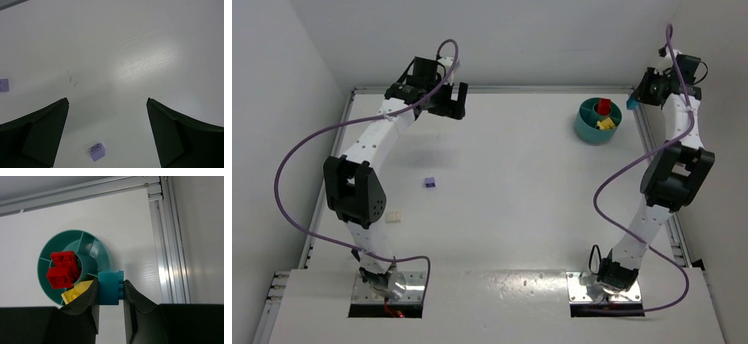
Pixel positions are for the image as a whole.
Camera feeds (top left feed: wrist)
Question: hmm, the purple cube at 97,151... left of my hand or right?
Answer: Left, judging by the image.

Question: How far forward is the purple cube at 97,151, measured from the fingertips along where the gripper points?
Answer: 0.5 cm or so.

